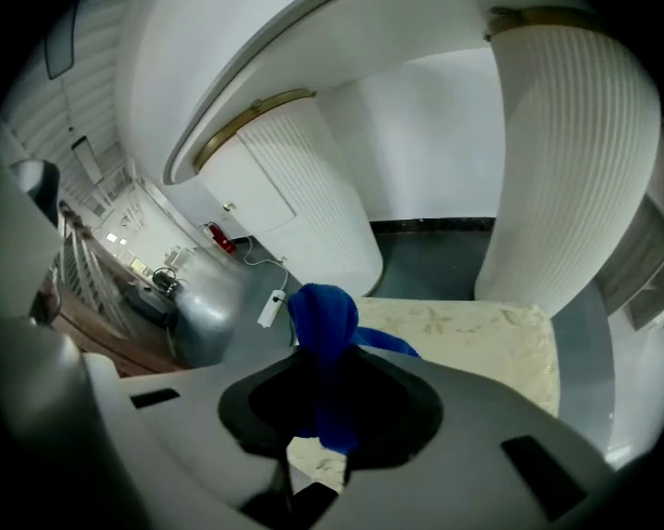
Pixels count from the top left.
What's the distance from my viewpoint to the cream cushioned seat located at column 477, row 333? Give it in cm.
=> Approximately 14 centimeters.
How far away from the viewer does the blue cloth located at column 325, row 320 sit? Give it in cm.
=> I'd estimate 9 centimeters.
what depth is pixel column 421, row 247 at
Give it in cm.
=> Around 76 centimeters.
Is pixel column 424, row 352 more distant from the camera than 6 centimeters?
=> yes
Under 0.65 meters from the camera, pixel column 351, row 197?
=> yes
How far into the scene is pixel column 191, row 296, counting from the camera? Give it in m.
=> Depth: 1.69 meters.
